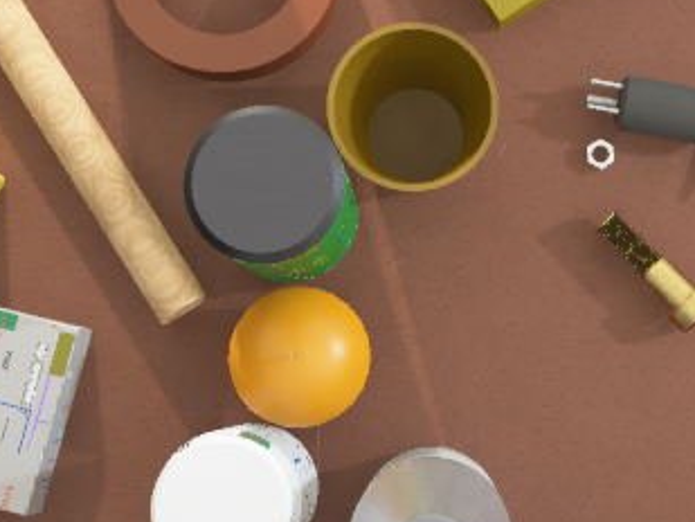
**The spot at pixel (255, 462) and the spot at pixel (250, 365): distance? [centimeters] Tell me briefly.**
7.0 cm or so.

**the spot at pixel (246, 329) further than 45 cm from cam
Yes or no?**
Yes

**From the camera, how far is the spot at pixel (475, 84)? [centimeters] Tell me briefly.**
Close to 65.9 cm.

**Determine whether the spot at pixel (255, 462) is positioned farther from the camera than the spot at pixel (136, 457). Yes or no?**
No

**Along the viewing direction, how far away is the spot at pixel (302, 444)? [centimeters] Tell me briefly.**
Around 71.1 cm.

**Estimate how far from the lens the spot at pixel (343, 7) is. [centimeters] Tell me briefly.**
72.8 cm from the camera.

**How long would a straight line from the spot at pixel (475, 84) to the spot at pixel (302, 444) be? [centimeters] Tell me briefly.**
Straight line: 19.4 cm.

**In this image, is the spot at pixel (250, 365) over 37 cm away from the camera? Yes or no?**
Yes

